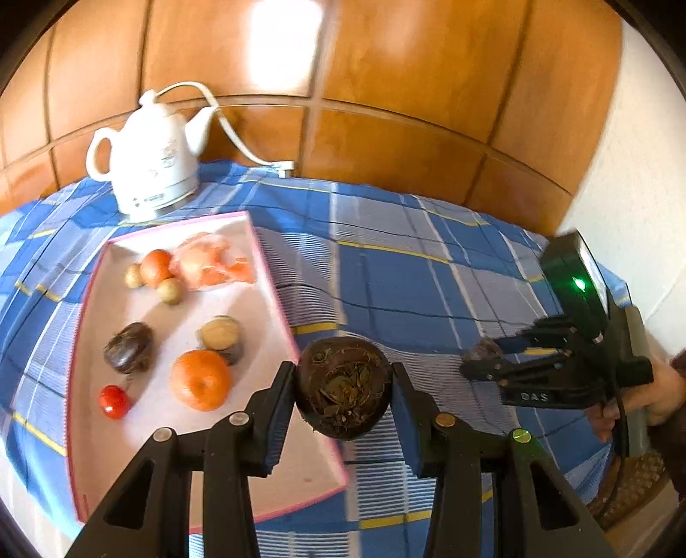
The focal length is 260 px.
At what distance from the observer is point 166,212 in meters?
0.325

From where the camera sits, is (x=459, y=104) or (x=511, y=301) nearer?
(x=511, y=301)

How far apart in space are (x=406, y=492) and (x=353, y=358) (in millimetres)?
124

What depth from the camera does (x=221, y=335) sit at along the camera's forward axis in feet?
0.576

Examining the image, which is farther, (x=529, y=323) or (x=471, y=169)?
(x=471, y=169)

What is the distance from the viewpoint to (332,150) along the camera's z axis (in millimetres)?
468

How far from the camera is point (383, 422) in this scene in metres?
0.179

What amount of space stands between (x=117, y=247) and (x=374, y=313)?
1.036 feet

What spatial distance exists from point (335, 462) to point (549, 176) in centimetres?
78.1

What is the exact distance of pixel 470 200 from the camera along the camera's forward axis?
55.2 cm

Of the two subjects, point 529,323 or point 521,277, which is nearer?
point 529,323

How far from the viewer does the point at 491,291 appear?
33.6 centimetres

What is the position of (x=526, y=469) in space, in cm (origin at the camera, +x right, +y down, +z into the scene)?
(5.0, 4.5, 4.6)

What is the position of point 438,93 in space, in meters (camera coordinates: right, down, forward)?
(0.191, -0.401, 0.372)

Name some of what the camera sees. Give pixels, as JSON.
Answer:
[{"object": "white wall", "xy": [639, 180]}]

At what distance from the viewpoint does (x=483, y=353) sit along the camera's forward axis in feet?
0.705

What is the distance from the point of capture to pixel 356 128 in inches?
17.11

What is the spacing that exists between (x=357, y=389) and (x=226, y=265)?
173mm
